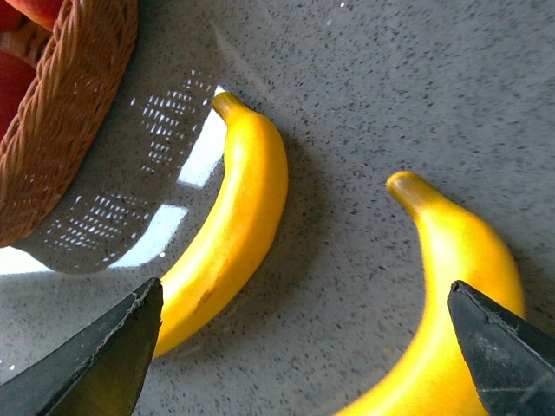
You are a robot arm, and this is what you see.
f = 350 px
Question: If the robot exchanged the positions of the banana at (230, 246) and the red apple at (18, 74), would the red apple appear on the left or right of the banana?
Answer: Right.

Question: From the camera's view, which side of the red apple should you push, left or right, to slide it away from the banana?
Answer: Right.

